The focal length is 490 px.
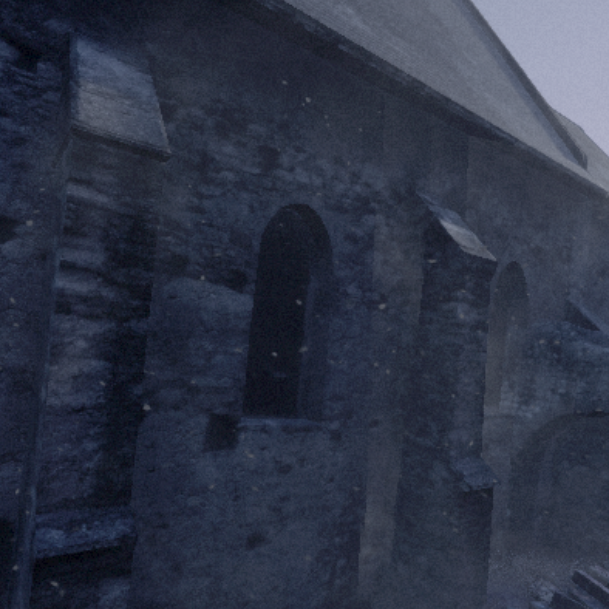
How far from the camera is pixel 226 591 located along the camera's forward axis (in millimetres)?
5593

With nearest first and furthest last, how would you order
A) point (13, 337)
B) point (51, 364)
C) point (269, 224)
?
point (51, 364) → point (13, 337) → point (269, 224)

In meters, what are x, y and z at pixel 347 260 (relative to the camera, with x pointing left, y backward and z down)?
(-0.59, -6.45, -0.57)

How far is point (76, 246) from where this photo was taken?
3.78 metres

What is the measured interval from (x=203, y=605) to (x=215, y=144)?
502 centimetres

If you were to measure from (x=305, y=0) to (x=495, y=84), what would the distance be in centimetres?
511

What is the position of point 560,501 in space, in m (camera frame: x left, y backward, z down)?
(-4.86, -8.71, 3.74)

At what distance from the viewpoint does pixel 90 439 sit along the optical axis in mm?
3767

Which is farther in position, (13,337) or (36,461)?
(13,337)

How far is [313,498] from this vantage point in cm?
618

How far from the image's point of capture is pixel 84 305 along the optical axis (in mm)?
3790

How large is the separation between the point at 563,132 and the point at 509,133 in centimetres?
383

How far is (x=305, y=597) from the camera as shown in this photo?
6.12 meters

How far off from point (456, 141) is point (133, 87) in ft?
16.0

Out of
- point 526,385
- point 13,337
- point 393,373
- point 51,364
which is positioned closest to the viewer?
point 51,364

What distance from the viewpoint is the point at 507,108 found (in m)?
9.18

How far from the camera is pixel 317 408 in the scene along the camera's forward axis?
6332 mm

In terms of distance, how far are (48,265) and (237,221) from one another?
1.97 meters

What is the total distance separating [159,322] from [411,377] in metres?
3.30

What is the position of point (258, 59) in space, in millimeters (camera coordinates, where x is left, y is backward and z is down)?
(475, -5832, -2770)

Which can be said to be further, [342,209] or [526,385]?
[526,385]

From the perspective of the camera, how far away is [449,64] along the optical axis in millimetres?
8743

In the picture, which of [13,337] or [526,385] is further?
[526,385]
